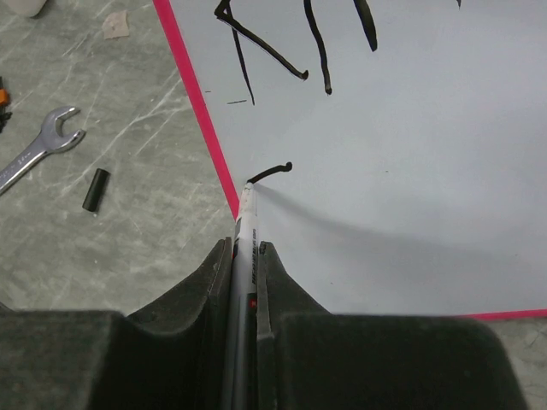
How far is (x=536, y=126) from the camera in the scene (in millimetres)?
163

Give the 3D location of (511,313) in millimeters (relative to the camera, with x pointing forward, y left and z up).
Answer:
(243, -154, -70)

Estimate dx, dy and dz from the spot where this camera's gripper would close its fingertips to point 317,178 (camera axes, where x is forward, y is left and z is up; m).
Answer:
(0.034, -0.032, 0.031)

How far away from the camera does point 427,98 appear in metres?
0.156

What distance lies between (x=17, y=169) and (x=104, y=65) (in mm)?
142

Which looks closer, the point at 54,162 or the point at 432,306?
the point at 432,306

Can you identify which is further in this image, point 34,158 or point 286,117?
point 34,158

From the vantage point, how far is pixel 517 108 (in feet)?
0.519

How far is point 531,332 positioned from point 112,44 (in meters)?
0.455

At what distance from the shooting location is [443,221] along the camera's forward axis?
0.198 meters

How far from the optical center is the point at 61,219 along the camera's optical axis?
0.356m

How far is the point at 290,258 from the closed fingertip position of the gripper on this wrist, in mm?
76

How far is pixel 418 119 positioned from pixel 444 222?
6.5 centimetres

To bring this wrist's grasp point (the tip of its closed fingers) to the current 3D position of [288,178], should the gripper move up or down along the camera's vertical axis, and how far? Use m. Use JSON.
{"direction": "up", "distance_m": 0.031}

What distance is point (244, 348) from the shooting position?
8.9 centimetres

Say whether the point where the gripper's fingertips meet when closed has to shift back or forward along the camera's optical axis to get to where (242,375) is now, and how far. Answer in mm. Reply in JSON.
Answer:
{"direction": "back", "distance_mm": 66}

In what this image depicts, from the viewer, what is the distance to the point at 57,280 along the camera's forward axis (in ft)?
1.125

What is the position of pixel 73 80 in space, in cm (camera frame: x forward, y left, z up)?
(39.0, 21.7, 13.4)

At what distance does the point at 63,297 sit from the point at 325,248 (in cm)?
26.5

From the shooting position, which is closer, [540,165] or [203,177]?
[540,165]

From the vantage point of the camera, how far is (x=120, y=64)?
0.381m

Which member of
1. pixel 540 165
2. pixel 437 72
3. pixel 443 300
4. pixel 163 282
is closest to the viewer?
pixel 437 72

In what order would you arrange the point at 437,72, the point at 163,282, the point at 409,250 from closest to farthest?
the point at 437,72 < the point at 409,250 < the point at 163,282

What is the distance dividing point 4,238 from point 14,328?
41.6cm

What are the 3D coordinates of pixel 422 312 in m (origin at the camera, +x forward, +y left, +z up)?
(0.247, -0.098, -0.071)

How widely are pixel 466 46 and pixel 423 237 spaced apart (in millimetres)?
101

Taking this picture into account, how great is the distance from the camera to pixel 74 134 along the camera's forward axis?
0.367 metres
